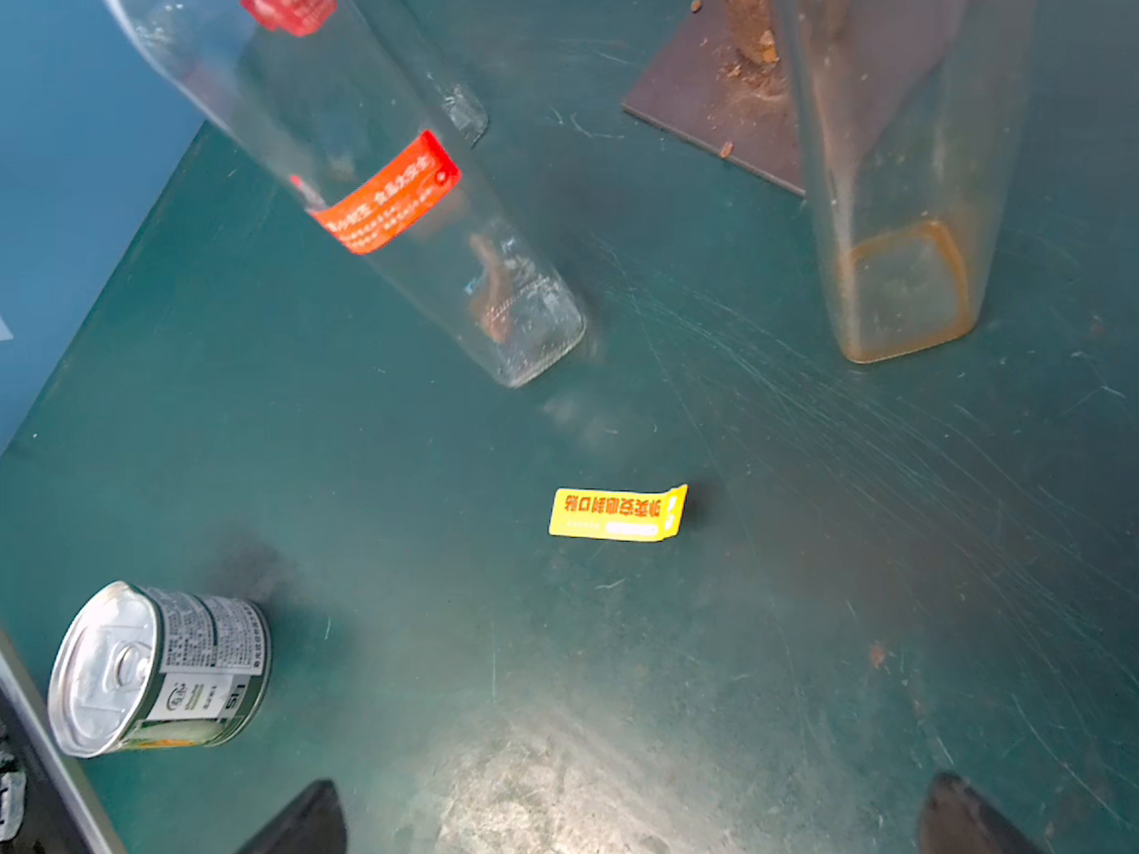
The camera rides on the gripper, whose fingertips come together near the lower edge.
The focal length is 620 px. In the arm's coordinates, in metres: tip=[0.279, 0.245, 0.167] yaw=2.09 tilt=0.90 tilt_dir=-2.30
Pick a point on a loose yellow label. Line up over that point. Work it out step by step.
Loose yellow label: at (618, 514)
Where the gripper would land: (780, 774)
Gap right in the picture ≈ -0.063 m
Gap up in the picture ≈ 0.101 m
Picture right, in the arm's axes = (cos(yaw), sin(yaw)) = (cos(2.09), sin(2.09)) = (-0.496, 0.868)
Picture up, in the arm's axes = (-sin(yaw), cos(yaw)) = (-0.868, -0.496)
Move = gap right × picture right + gap up × picture up = -0.063 × (-0.496, 0.868) + 0.101 × (-0.868, -0.496) = (-0.056, -0.105) m
Goal = tip + move = (0.279, 0.245) + (-0.056, -0.105) = (0.223, 0.140) m
Distance to move = √((-0.056)² + (-0.105)²) = 0.119 m
Already lined up (within 0.02 m)? 0.119 ≥ 0.02, so no
